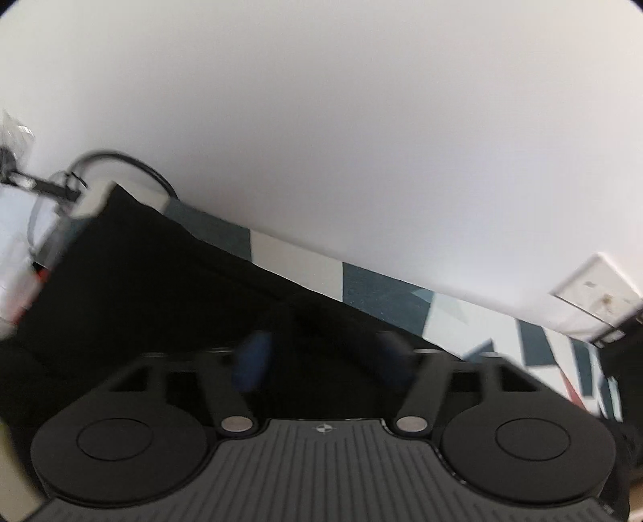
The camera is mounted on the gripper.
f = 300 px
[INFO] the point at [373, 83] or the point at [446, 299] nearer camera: the point at [373, 83]
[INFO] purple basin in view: false
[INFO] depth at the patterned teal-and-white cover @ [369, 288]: 28 cm
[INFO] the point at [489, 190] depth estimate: 23 cm
